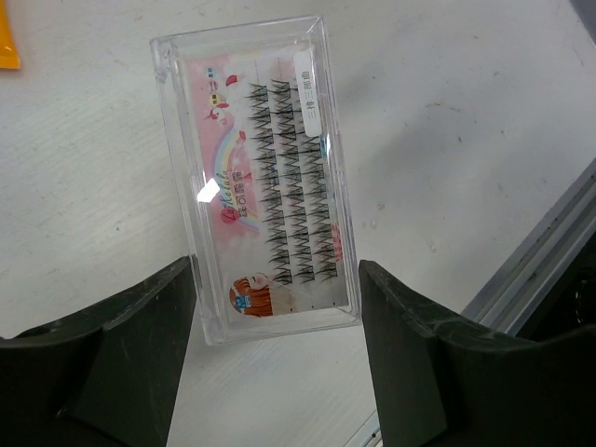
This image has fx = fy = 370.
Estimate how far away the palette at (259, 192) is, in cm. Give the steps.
Physical size ~ 12.4 cm
Edges: (236, 26), (280, 334)
Size in pixels = sqrt((280 - 236)**2 + (334 - 26)**2) = 311 px
Distance = focal length * physical size / size in pixels = 370 * 12.4 / 311 = 14.8 cm
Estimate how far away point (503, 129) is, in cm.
32.3
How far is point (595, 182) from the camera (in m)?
0.361
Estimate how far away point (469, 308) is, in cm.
28.7
